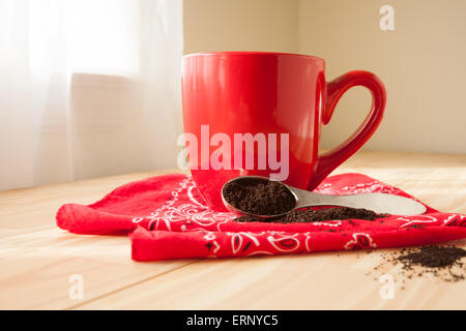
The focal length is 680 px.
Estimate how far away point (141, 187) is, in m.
0.507
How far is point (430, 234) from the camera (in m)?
0.368
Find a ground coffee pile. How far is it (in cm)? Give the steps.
Pixel: (320, 215)
Edges: (234, 219), (384, 214)
Size in the image = sqrt((384 - 234)^2 + (219 - 214)^2) = 150 px
Physical size ≈ 9.0 cm
Distance from the camera = focal length * physical size / size in the image = 680 * 9.0 / 150 = 40.8 cm
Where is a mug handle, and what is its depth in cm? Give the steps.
Pixel: (360, 131)
Edges: (312, 189), (370, 72)
Size in the image = sqrt((370 - 312)^2 + (189 - 72)^2) = 131 px
Physical size ≈ 9.0 cm
Distance from the camera = focal length * physical size / size in the image = 680 * 9.0 / 131 = 46.7 cm
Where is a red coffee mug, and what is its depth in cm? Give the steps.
Pixel: (265, 118)
Edges: (184, 122), (383, 110)
Size in the image = sqrt((383 - 184)^2 + (122 - 110)^2) = 199 px
Physical size ≈ 12.5 cm
Distance from the camera = focal length * physical size / size in the image = 680 * 12.5 / 199 = 42.7 cm
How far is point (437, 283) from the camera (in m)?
0.321
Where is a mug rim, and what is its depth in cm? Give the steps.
Pixel: (251, 54)
Edges: (184, 55), (324, 60)
Size in the image = sqrt((324 - 184)^2 + (60 - 55)^2) = 140 px
Physical size ≈ 8.6 cm
Distance from the camera = focal length * physical size / size in the image = 680 * 8.6 / 140 = 41.8 cm
